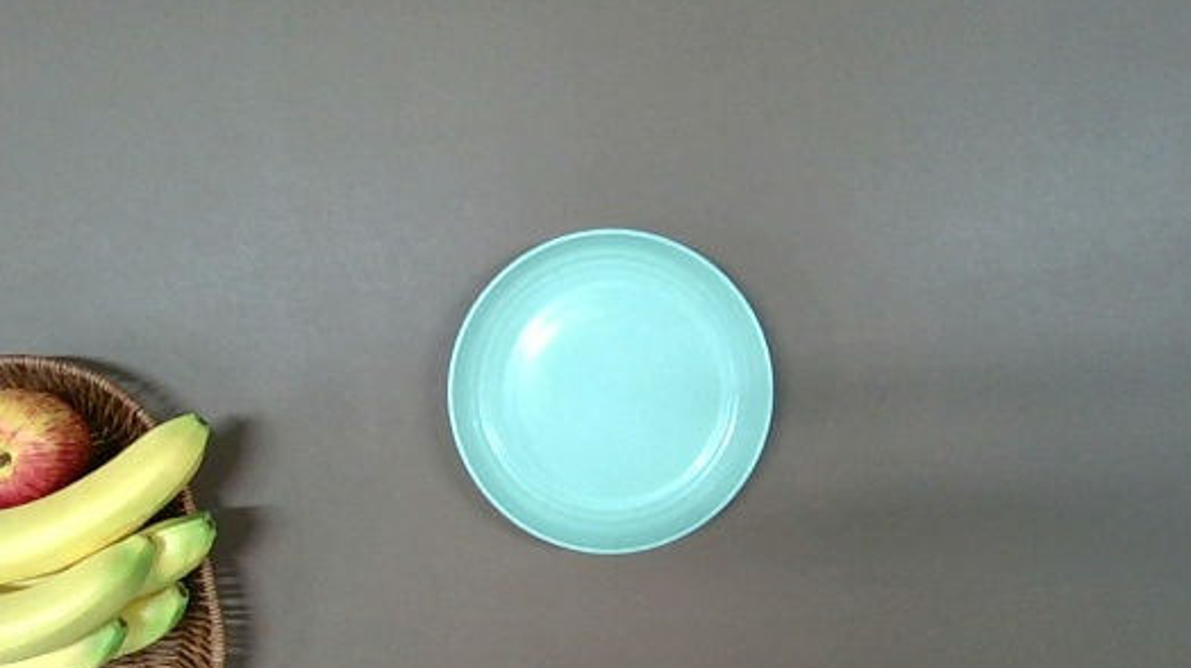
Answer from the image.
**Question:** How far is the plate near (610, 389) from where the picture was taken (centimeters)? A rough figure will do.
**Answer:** about 56 cm

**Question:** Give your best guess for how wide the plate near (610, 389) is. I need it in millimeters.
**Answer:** about 200 mm

